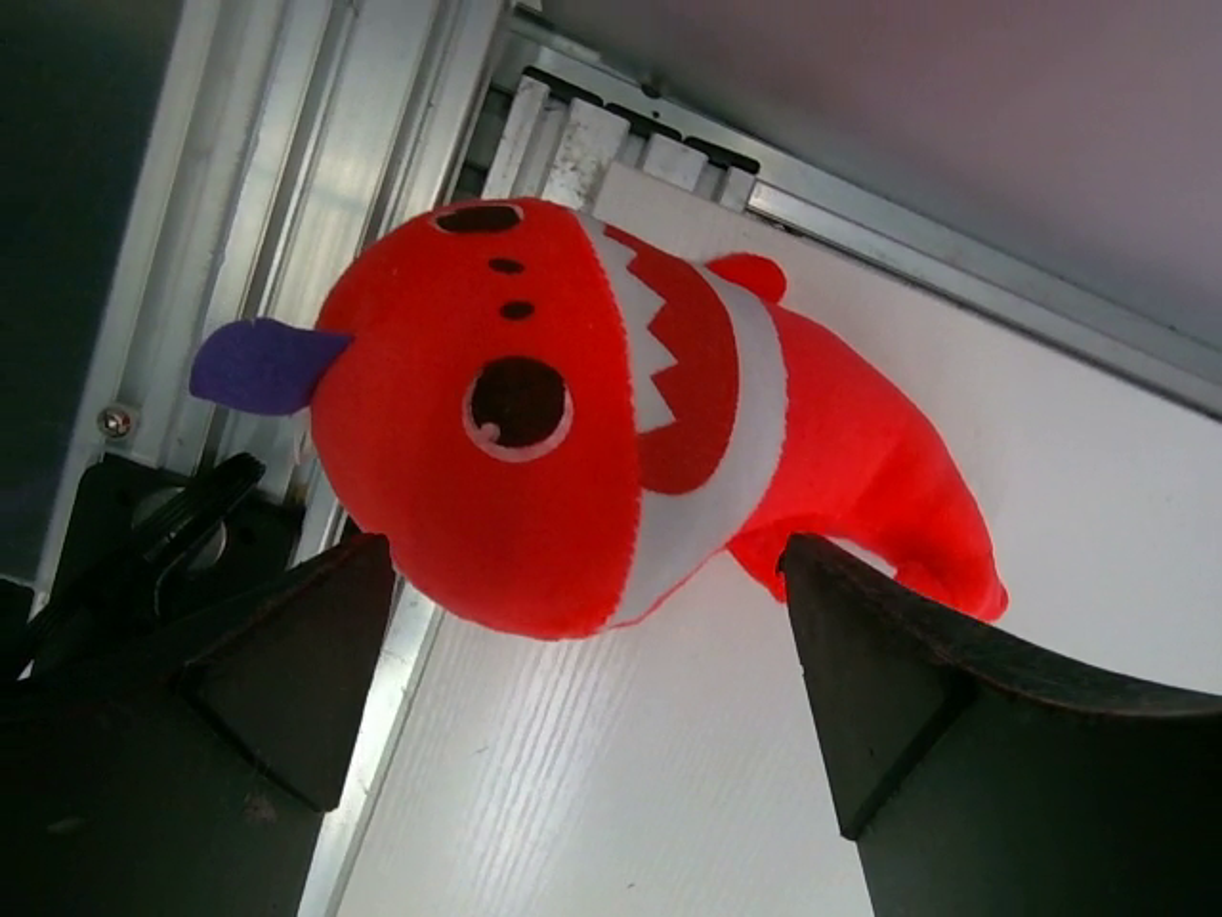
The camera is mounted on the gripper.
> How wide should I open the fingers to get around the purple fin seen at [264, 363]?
Roughly 2.7 cm.
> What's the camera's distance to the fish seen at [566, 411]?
It's 16.2 cm away.
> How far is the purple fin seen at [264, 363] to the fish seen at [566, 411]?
Roughly 7.0 cm.
